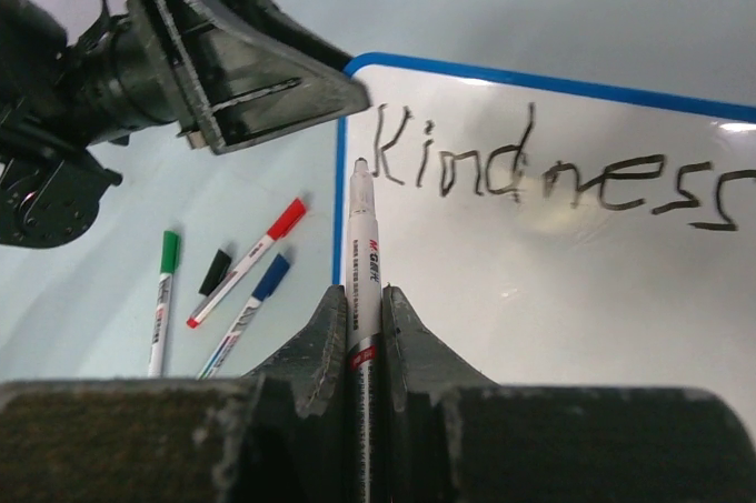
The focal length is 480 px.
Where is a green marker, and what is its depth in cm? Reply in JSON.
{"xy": [170, 239], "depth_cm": 43.8}
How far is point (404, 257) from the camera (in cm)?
28.2
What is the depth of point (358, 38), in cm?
48.6
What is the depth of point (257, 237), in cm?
42.6
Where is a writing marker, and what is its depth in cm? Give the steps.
Pixel: (295, 211)
Edge pixels: (190, 327), (302, 203)
Apparent span = sqrt((302 - 190)^2 + (327 - 203)^2) = 167 px
Physical span ≈ 14.1 cm
Distance = focal length * physical span / apparent span = 480 * 14.1 / 167 = 40.5 cm
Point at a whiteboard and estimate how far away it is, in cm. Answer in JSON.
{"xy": [609, 217], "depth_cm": 22.2}
